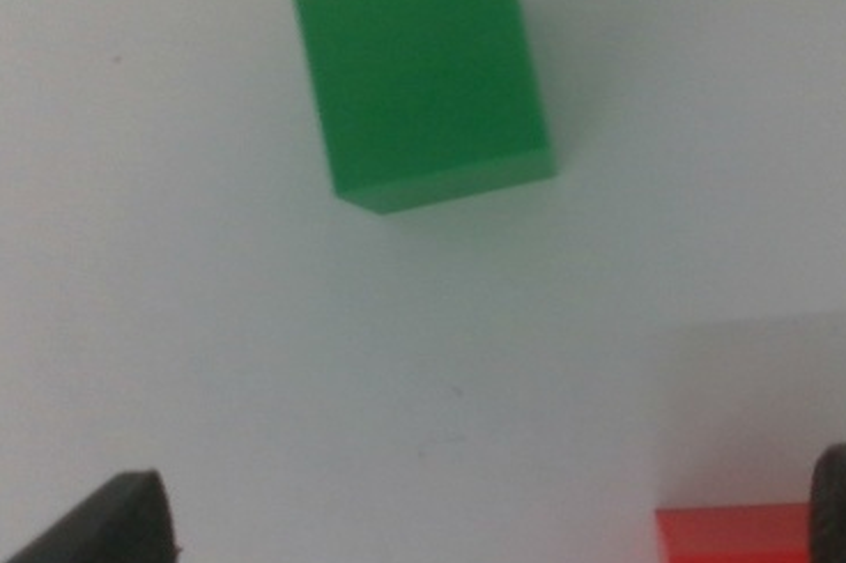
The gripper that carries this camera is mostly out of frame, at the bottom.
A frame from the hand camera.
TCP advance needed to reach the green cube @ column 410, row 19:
12.5 cm
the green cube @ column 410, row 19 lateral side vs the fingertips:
left
